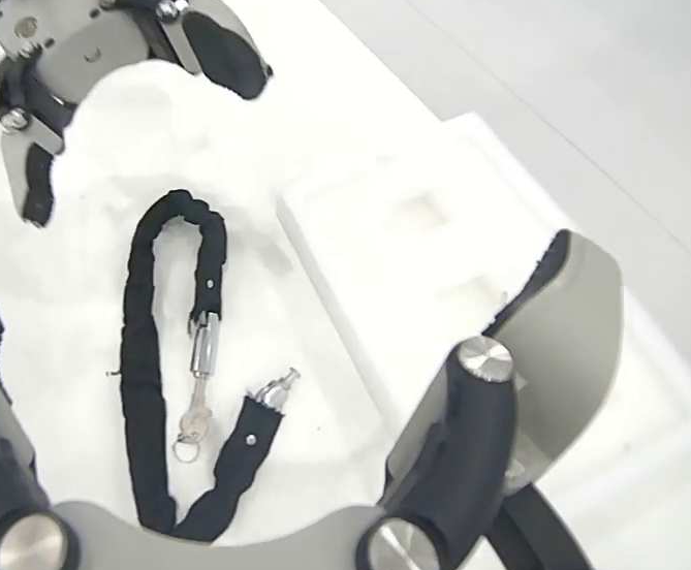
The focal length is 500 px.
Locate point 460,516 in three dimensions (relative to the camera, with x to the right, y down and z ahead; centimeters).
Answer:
(1.5, 3.1, 7.4)

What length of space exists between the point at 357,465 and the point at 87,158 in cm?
38.2

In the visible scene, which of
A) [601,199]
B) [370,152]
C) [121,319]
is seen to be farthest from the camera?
[601,199]

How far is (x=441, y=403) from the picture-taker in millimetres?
87

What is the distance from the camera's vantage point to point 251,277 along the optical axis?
1.413 ft

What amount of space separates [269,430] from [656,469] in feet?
0.92

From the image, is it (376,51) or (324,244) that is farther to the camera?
(376,51)

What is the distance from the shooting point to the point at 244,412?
375 millimetres

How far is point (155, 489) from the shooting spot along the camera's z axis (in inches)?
13.79

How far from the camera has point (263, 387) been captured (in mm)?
398

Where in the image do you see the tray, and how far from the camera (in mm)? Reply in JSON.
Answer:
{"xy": [448, 229], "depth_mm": 430}

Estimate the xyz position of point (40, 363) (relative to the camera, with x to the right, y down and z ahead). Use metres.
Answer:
(-0.255, 0.070, 0.381)

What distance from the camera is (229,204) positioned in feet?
1.49

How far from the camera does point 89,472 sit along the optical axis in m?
0.36

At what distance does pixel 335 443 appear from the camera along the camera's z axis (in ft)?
1.28

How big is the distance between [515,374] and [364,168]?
370 millimetres

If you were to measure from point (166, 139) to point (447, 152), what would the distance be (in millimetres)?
276

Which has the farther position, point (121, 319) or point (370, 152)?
point (370, 152)
